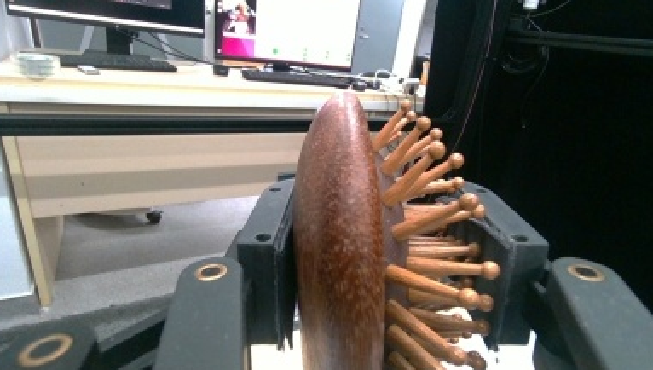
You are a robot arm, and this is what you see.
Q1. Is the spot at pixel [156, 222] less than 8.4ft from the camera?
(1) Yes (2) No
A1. 1

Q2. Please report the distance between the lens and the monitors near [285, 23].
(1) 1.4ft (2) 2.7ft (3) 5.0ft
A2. 3

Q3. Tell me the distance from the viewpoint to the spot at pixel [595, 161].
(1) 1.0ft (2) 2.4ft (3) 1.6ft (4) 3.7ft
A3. 4

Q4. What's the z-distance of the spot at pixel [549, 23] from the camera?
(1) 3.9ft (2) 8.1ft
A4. 1

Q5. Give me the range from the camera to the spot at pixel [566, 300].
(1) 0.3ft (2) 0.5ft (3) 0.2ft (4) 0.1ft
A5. 3

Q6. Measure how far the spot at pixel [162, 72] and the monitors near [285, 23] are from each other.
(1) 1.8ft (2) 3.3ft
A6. 1

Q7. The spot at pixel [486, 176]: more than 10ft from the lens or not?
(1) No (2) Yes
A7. 1

